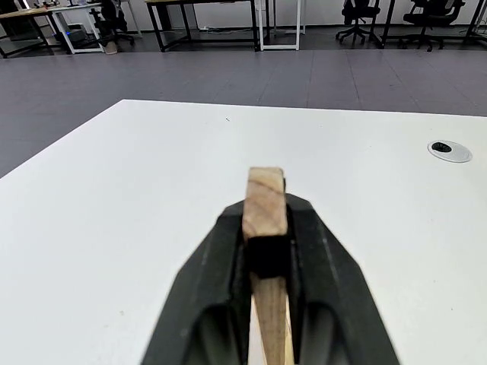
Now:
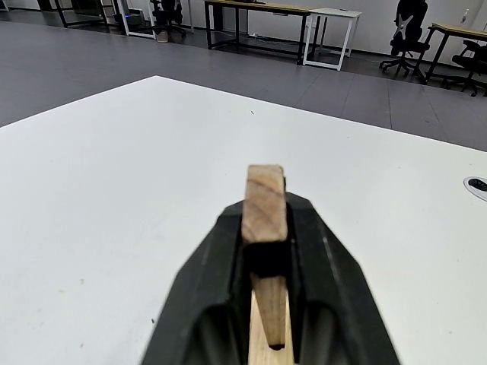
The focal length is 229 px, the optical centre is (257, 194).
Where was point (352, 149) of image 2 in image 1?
[325, 137]
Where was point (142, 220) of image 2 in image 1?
[149, 249]
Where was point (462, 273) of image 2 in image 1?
[438, 233]
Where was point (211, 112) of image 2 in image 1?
[185, 127]
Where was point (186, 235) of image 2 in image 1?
hidden
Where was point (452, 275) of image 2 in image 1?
[430, 237]
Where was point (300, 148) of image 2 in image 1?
[277, 147]
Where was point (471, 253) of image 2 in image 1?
[444, 213]
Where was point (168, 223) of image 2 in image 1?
[174, 247]
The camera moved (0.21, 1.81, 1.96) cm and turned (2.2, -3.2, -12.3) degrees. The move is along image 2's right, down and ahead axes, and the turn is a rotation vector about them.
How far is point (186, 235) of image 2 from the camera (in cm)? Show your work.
In image 1: hidden, so can't triangulate
Depth by eye: about 21.5 cm
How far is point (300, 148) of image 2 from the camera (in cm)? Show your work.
In image 1: (277, 147)
Lens distortion: small
With the camera's turn undone = (277, 147) rotated by (-2.2, 3.2, 12.3) degrees = (298, 162)
Disparity in y = 162 - 148 = 14 px
Pixels from centre = 162 - 194 = -32 px
Depth = (focal length * move down - pixels from centre * move ahead) / disparity = (229 * 1.81 - (-32) * 1.96) / 14 = (414.49 - (-62.72)) / 14 = 477.21 / 14 = 34.1 cm
